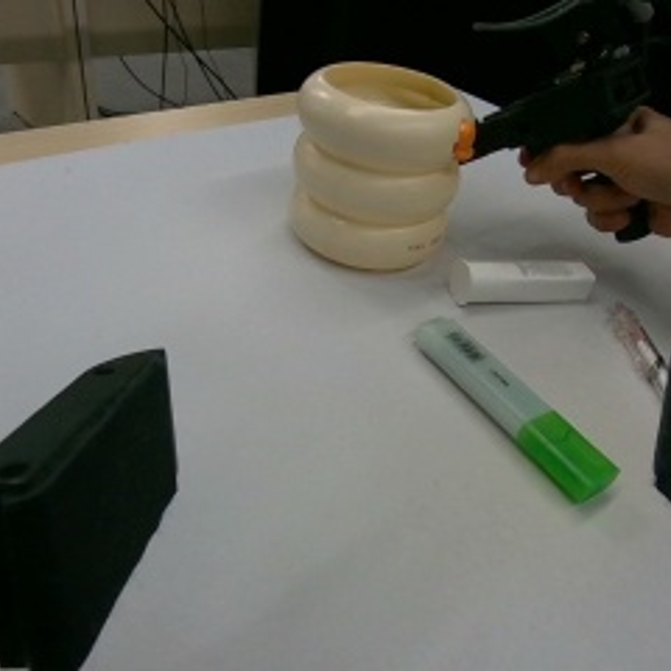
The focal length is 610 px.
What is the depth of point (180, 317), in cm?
31.3
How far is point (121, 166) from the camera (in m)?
0.428
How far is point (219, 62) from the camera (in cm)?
190.5
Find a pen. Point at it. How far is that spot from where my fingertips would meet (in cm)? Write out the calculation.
Where the fingertips would meet: at (420, 375), depth ≈ 11.4 cm
Pen: at (543, 434), depth ≈ 26.7 cm
Forward = object depth - fingertip depth = 26.7 - 11.4 = 15.3 cm
Right of the fingertips ≈ 6.8 cm
Down from the fingertips ≈ 3.6 cm
Straight-line distance = sqrt(forward^2 + right^2 + down^2) = sqrt(15.3^2 + 6.8^2 + 3.6^2) = 17.1 cm
